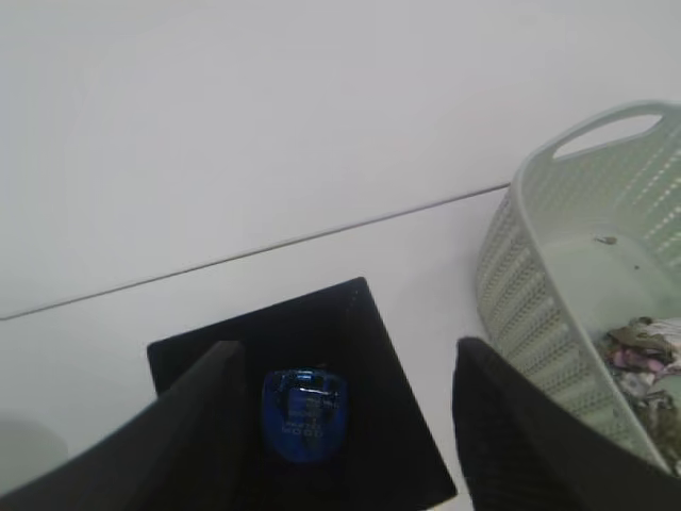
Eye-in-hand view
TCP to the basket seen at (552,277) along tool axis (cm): 8.1
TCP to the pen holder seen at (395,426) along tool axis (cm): 2.8
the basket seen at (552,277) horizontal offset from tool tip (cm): 7.8 right
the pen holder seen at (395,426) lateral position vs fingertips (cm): 1.4 right
